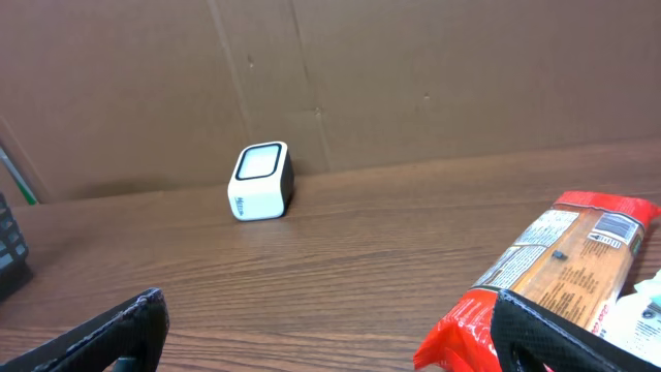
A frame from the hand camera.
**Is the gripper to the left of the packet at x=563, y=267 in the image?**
yep

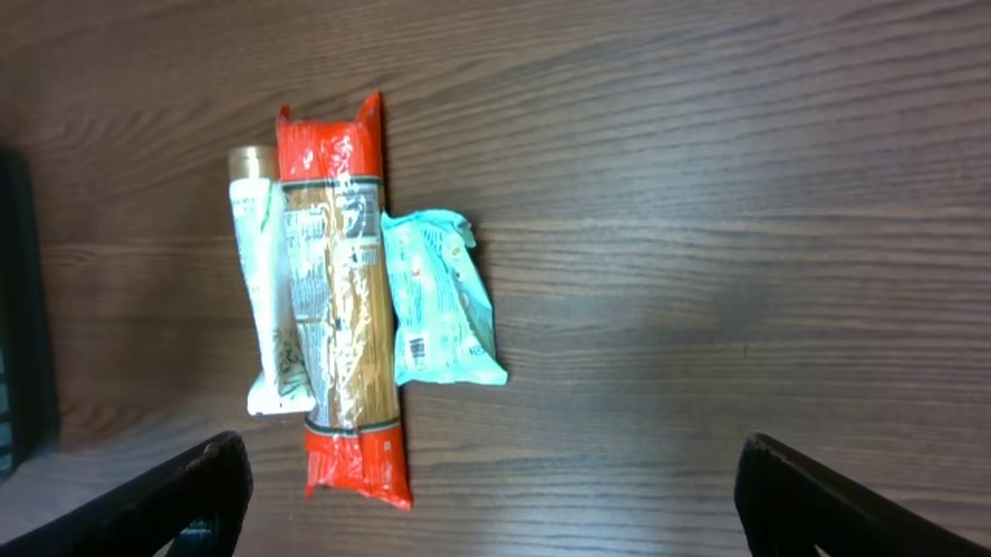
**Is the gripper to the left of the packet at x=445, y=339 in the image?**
nope

